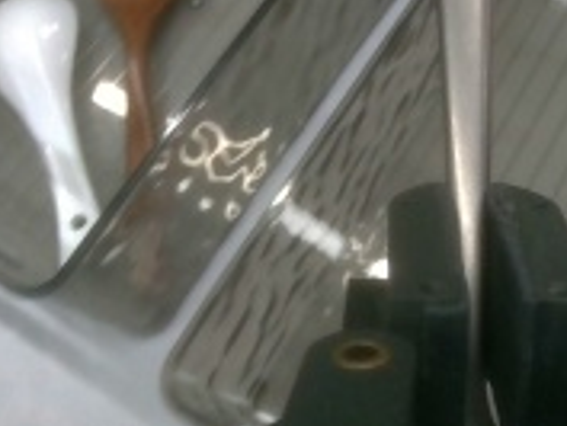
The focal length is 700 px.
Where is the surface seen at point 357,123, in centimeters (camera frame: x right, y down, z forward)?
(2.3, -2.7, 21.0)

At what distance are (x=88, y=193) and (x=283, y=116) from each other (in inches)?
3.28

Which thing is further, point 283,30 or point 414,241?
point 283,30

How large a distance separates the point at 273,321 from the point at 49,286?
0.221 feet

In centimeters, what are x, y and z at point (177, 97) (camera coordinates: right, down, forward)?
(-4.2, -4.8, 29.8)

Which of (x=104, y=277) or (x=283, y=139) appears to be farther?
(x=283, y=139)

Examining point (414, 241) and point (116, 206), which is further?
point (116, 206)

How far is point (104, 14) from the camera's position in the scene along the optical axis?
319 millimetres

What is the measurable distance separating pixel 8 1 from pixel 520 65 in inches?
8.52

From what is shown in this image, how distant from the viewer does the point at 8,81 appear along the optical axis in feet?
0.987

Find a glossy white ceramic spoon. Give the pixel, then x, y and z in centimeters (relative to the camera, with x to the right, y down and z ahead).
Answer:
(49,81), at (-9.1, -5.3, 29.7)

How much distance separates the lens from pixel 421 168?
0.851 ft

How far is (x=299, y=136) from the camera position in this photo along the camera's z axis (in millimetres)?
279

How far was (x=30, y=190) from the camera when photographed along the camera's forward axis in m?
0.297

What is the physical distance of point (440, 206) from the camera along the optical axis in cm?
8.4

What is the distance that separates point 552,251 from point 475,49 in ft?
0.090

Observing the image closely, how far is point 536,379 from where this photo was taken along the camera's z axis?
70mm

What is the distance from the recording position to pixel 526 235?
78 mm
